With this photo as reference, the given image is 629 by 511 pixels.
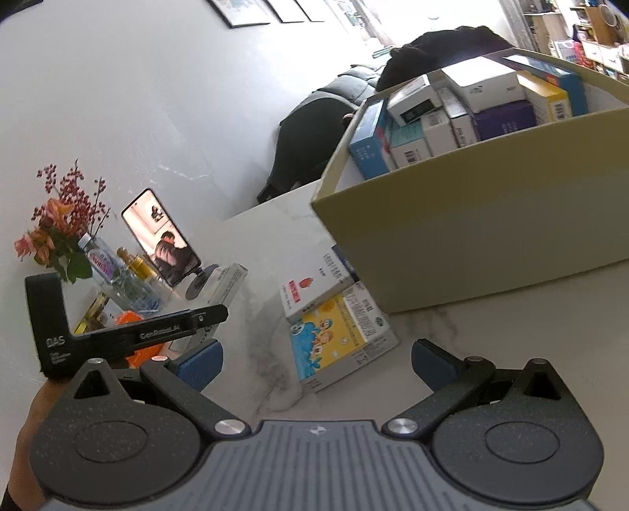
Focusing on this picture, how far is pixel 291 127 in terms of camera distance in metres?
1.109

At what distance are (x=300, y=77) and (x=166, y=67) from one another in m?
1.044

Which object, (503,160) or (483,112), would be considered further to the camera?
(483,112)

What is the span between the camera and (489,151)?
11.7 centimetres

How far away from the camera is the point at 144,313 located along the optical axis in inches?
22.43

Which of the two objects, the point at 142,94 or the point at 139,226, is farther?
the point at 142,94

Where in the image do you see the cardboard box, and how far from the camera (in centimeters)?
(491,228), 14.7 centimeters

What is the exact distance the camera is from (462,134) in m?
0.238

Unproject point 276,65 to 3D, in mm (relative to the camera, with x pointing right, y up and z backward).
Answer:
(-240, 1212, -1405)

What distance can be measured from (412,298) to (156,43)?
129.6cm

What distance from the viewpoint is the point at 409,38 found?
307.9 cm

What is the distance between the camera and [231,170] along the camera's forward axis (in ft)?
3.440

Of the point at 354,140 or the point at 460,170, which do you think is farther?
the point at 354,140

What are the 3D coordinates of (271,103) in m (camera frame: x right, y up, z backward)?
(-0.234, 0.866, -1.316)

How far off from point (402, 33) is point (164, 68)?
3.945 metres

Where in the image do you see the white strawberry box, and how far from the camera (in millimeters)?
(315, 285), 271 millimeters

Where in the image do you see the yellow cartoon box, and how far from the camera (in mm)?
(338, 334), 222 mm

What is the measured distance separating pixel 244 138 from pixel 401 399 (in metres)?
1.202

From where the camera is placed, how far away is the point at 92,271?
46.6 cm

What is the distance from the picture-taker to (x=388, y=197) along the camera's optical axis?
155 mm
